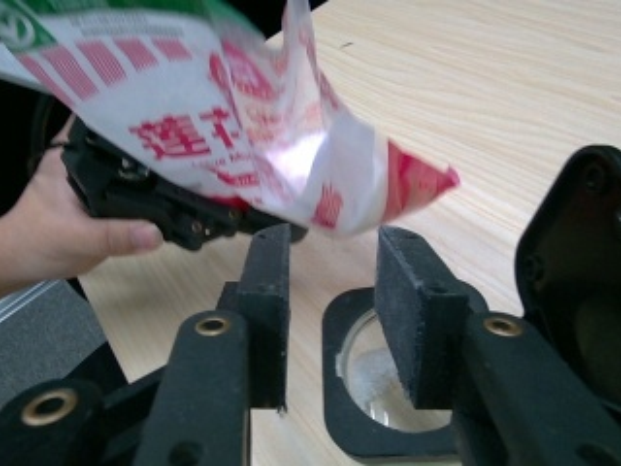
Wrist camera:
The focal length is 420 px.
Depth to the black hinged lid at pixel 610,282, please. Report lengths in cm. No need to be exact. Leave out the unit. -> 12
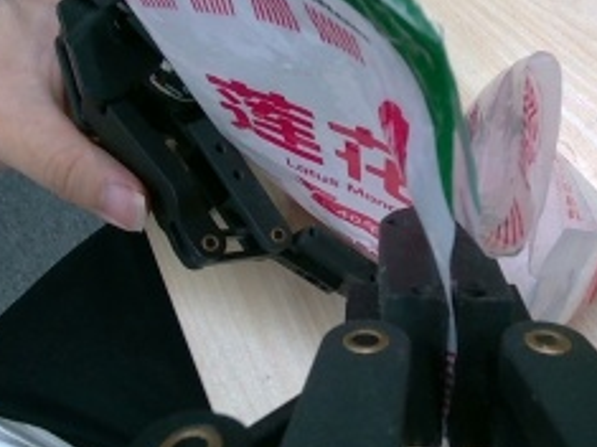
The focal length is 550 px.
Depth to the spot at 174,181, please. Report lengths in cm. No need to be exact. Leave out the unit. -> 18
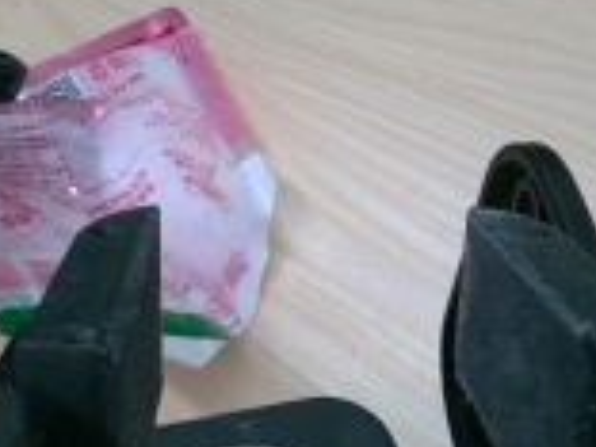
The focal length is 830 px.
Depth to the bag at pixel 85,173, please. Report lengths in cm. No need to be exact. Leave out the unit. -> 31
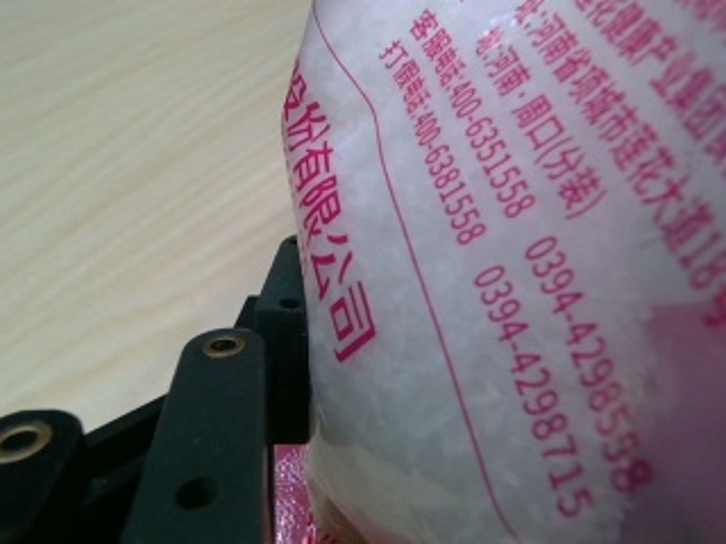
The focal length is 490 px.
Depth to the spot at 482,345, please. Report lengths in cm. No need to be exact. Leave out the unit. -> 6
